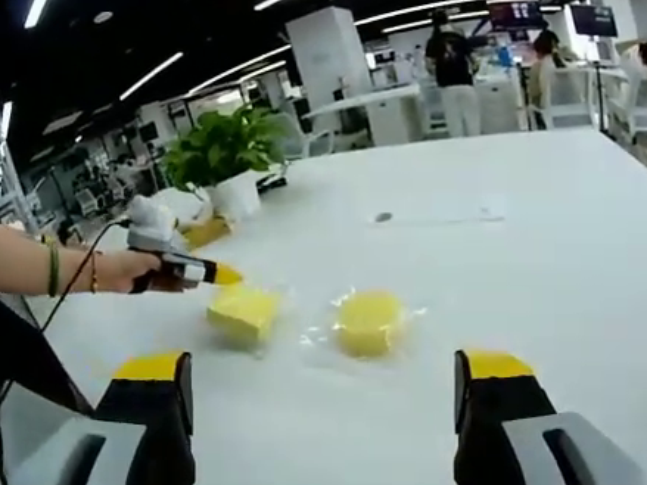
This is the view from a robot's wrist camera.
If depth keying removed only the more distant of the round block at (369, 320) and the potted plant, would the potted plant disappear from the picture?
yes
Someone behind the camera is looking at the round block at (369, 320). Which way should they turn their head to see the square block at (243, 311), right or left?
left
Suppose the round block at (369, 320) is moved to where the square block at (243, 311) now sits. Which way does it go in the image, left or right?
left
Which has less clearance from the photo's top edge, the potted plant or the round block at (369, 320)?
the potted plant
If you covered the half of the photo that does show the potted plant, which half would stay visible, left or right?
right
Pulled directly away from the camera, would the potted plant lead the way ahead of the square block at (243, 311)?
yes
